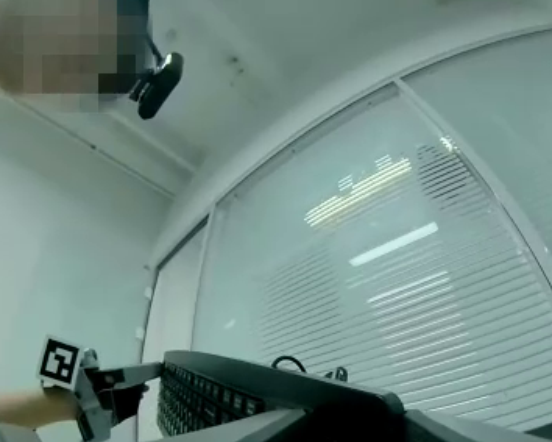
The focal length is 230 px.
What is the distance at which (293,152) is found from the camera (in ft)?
4.311

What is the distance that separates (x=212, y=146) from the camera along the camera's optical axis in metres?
2.523

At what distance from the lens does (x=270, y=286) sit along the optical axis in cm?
82.5

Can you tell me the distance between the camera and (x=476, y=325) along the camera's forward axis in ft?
0.994

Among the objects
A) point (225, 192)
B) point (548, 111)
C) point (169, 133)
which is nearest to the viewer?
point (548, 111)

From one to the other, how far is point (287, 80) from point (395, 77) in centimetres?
121.7

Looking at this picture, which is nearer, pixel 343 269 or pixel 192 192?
pixel 343 269

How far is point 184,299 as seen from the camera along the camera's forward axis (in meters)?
1.399

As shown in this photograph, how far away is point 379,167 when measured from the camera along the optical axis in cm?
77.7

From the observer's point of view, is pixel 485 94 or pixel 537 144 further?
pixel 485 94

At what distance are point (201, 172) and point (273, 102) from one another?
864 millimetres

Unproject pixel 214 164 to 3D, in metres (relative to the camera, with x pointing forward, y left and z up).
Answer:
(2.147, 0.521, 0.474)

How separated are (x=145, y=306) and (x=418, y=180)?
199.7 centimetres

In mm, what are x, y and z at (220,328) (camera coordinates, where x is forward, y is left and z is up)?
(907, 239, -408)

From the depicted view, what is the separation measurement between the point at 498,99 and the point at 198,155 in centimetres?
253.8

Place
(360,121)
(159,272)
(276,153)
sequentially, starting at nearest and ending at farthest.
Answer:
(360,121) → (276,153) → (159,272)

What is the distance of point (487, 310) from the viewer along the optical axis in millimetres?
303

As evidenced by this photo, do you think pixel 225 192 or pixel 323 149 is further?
pixel 225 192

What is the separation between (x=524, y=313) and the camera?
0.244m

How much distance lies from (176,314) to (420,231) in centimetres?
140.8

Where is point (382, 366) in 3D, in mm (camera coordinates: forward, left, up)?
(398, -213, -304)

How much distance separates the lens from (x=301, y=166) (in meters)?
1.170

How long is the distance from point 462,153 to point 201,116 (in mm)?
2290
